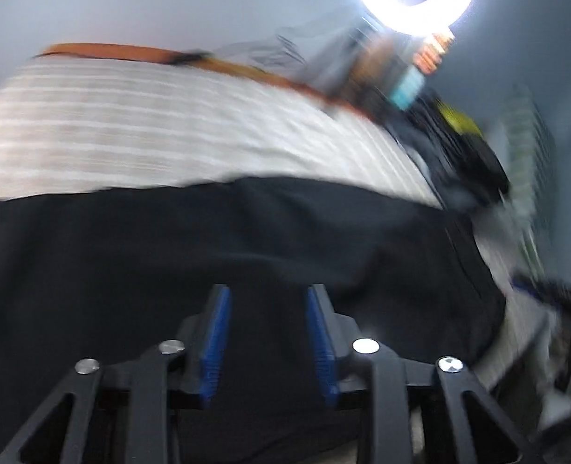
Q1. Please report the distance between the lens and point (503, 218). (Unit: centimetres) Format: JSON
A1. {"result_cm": 75.5}

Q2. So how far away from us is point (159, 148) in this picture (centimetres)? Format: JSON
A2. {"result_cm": 24.4}

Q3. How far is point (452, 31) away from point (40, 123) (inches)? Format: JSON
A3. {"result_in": 32.5}

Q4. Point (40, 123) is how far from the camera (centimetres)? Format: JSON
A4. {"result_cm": 19.2}

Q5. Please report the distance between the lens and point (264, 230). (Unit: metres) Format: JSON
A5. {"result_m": 0.235}

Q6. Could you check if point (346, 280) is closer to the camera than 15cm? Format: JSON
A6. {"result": false}

